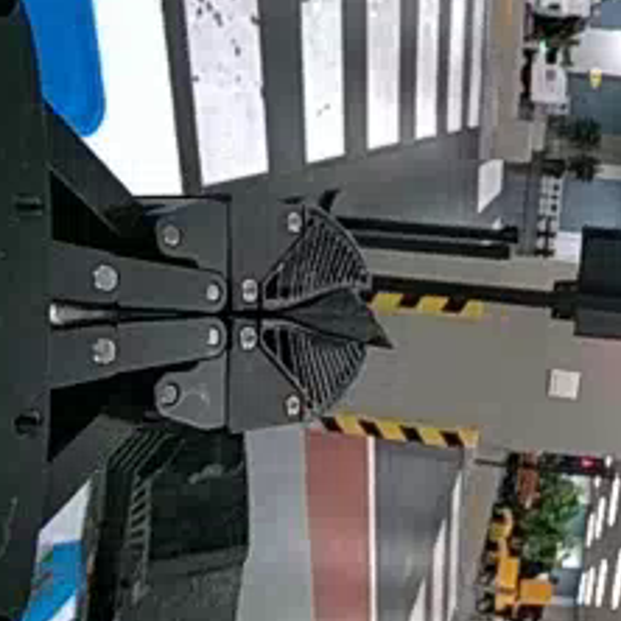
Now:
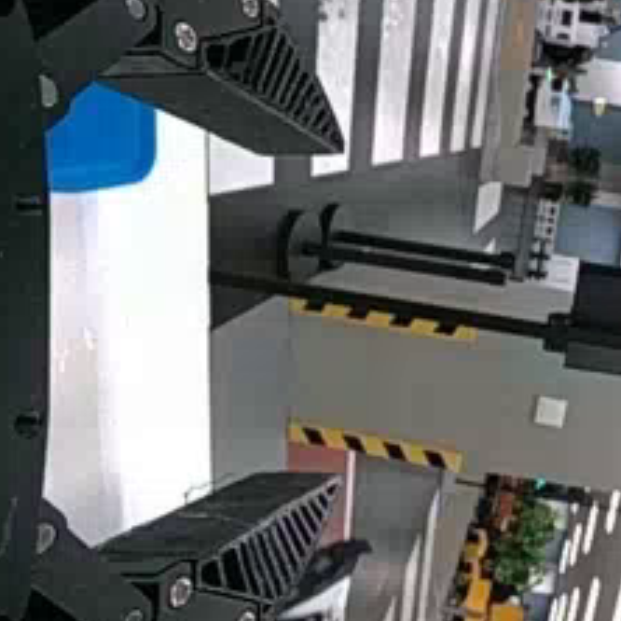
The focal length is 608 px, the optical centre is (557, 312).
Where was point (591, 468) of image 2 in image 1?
[608, 438]
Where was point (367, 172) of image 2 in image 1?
[364, 156]
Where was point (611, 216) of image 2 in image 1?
[615, 189]
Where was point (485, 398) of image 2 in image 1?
[498, 375]
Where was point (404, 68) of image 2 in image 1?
[393, 47]
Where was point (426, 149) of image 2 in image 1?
[422, 130]
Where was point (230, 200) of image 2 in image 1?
[224, 189]
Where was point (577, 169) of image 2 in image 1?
[578, 143]
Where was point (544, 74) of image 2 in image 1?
[537, 47]
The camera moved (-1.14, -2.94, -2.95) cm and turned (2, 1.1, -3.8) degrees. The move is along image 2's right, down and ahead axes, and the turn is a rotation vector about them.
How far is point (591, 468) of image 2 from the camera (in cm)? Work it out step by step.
In image 1: (608, 438)
Lens distortion: small
Corrected for the turn = (608, 438) rotated by (-2, -1.1, 3.8) degrees = (587, 463)
Parallax in y = 463 - 468 = -5 px, too small to triangulate
Depth ≈ 261.5 cm
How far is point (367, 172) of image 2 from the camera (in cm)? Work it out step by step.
In image 1: (364, 156)
Lens distortion: small
Corrected for the turn = (364, 156) rotated by (-2, -1.1, 3.8) degrees = (363, 165)
Parallax in y = 165 - 172 = -7 px, too small to triangulate
Depth ≈ 308.9 cm
